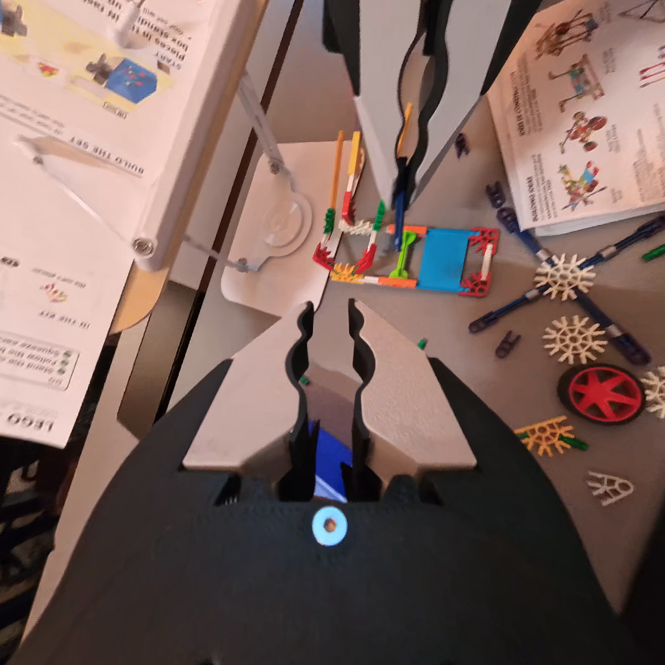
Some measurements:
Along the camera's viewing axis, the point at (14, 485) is 1811 mm out.
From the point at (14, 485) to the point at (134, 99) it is 2773 mm.
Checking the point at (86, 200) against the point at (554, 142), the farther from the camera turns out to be the point at (554, 142).
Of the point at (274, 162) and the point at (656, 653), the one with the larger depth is the point at (274, 162).
